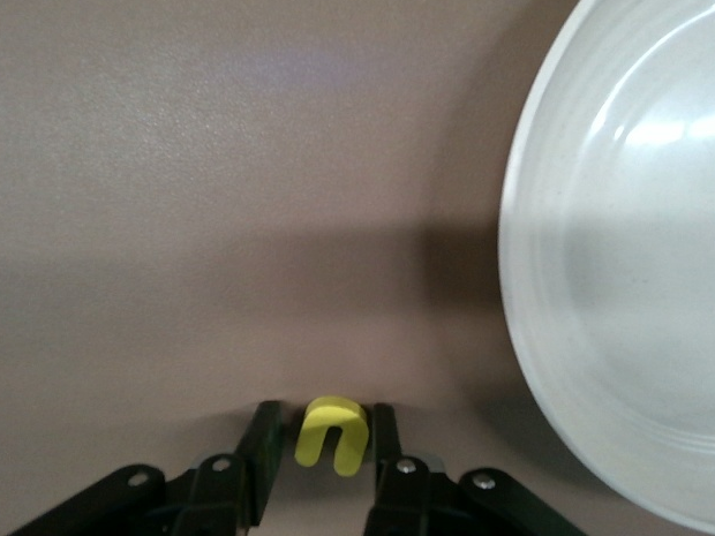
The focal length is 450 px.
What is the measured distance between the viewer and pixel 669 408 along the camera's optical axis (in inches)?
5.94

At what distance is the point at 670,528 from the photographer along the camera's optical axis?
166 millimetres

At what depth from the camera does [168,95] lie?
139mm

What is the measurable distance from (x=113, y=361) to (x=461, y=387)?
0.393 ft

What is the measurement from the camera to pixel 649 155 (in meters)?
0.14

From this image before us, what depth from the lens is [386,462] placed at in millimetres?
119

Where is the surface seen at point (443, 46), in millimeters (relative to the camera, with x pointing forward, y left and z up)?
(137, -27, 68)

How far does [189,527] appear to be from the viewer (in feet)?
0.29

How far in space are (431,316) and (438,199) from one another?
39mm

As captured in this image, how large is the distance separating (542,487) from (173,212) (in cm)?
16.2

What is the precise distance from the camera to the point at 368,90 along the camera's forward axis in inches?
5.49

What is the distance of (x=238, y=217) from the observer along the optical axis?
0.475 feet

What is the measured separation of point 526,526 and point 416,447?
0.07 metres

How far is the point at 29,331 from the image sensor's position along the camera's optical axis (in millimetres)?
149

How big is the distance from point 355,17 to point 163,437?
154 mm

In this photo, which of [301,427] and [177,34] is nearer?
[177,34]

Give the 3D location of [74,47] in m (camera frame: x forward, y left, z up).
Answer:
(0.136, 0.087, 0.068)

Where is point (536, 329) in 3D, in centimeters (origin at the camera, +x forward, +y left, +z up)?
(13.2, -5.3, -1.8)

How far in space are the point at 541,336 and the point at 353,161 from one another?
7.9cm
